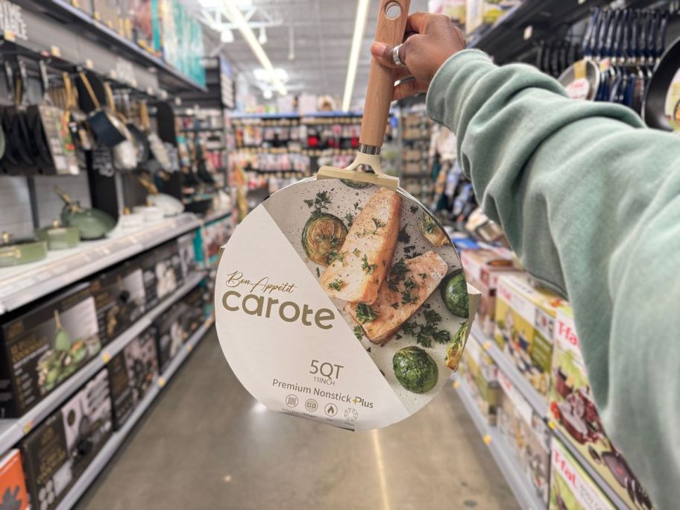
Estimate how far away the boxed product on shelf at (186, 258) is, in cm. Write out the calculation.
Edge pixels: (185, 234), (187, 277)
True size ~ 33.6 cm
Size in pixels = sqrt((187 - 185)**2 + (277 - 234)**2) = 43 px
Focal length ~ 470 px
Depth = focal length * true size / size in pixels = 470 * 33.6 / 43 = 367.3 cm
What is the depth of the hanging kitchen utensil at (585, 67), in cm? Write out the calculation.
Edge pixels: (594, 16), (560, 83)
True size ~ 27.3 cm
Size in pixels = sqrt((594 - 560)**2 + (83 - 16)**2) = 75 px
Depth = focal length * true size / size in pixels = 470 * 27.3 / 75 = 171.1 cm
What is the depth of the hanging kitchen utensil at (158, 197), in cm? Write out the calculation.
Edge pixels: (138, 177), (182, 212)
True size ~ 42.6 cm
Size in pixels = sqrt((182 - 138)**2 + (212 - 177)**2) = 56 px
Depth = focal length * true size / size in pixels = 470 * 42.6 / 56 = 357.5 cm
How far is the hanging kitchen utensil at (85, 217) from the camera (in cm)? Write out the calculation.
Edge pixels: (54, 190), (115, 223)
True size ~ 36.4 cm
Size in pixels = sqrt((115 - 54)**2 + (223 - 190)**2) = 69 px
Depth = focal length * true size / size in pixels = 470 * 36.4 / 69 = 247.9 cm
